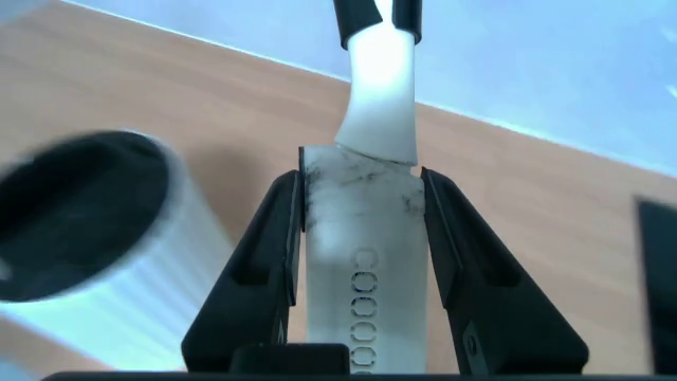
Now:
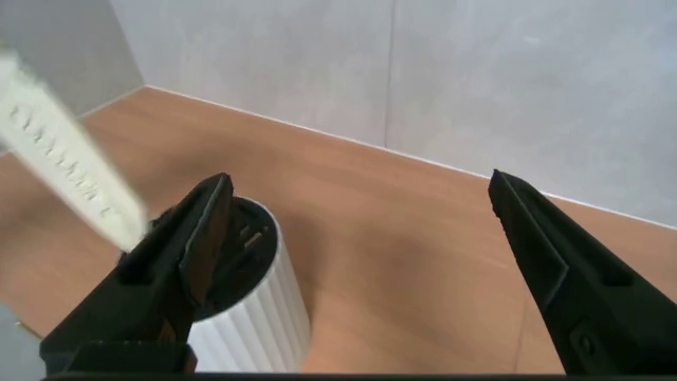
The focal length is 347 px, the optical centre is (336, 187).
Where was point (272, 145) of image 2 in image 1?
[201, 72]
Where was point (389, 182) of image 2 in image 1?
[334, 113]
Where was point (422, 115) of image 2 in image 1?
hidden
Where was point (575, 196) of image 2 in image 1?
[529, 125]
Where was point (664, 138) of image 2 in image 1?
[625, 59]
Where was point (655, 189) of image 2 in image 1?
[607, 117]
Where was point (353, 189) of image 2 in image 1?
[294, 122]
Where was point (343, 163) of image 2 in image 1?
[283, 92]
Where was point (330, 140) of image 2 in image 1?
[269, 66]
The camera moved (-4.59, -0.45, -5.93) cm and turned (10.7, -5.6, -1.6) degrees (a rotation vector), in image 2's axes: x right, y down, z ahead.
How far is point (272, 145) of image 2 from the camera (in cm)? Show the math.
Same point in image 1: (201, 72)
Lens distortion: small
With the camera's turn undone = (201, 72) rotated by (-10.7, 5.6, 1.6) degrees = (246, 140)
Shift in x = 246 − 272 = -26 px
Pixels from centre = 246 − 336 = -90 px
Depth = (focal length × move right − pixels from centre × move ahead) ÷ shift = (347 × (-4.59) − (-90) × (-5.93)) ÷ (-26) = (-1592.73 − 533.7) ÷ (-26) = -2126.43 ÷ (-26) = 81.8 cm
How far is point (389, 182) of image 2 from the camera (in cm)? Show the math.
Same point in image 1: (334, 113)
Lens distortion: small
With the camera's turn undone = (334, 113) rotated by (-10.7, 5.6, 1.6) degrees = (369, 179)
Shift in x = 369 − 389 = -20 px
Pixels from centre = 369 − 336 = 33 px
Depth = (focal length × move right − pixels from centre × move ahead) ÷ shift = (347 × (-4.59) − 33 × (-5.93)) ÷ (-20) = (-1592.73 − (-195.69)) ÷ (-20) = -1397.04 ÷ (-20) = 69.9 cm
